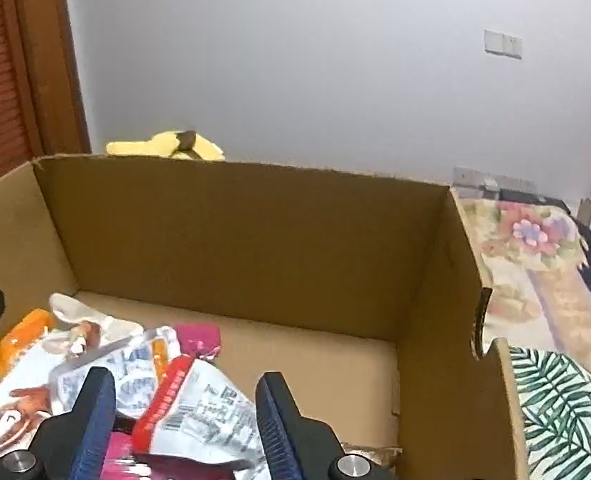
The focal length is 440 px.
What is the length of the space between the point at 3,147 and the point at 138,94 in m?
1.175

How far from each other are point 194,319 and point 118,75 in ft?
6.499

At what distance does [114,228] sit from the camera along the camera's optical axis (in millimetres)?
311

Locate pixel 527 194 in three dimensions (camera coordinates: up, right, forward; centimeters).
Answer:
(22.5, 111.9, 186.6)

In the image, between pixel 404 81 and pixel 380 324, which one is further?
pixel 404 81

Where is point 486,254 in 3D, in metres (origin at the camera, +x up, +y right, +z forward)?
(-0.027, 0.459, 0.973)

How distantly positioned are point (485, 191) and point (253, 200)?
189.6 centimetres

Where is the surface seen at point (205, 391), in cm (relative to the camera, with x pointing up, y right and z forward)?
(-8.2, -4.6, 22.2)

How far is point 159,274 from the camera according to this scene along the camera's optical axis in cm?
32.3

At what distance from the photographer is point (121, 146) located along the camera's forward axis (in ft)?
2.821

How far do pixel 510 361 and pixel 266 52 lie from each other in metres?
1.872

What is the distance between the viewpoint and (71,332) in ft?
0.855

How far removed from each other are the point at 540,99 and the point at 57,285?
78.17 inches

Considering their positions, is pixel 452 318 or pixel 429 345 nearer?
pixel 452 318

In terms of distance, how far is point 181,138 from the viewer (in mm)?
991

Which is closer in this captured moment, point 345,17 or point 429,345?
point 429,345

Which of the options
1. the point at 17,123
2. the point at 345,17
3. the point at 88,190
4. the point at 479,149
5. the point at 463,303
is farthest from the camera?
the point at 479,149

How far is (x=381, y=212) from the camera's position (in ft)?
0.886

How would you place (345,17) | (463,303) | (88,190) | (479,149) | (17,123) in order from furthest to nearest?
(479,149), (345,17), (17,123), (88,190), (463,303)

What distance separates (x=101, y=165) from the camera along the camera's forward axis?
0.288 metres

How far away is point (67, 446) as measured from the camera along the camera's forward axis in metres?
0.072

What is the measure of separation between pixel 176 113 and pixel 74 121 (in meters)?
0.516

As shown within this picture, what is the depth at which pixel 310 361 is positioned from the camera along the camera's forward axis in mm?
296
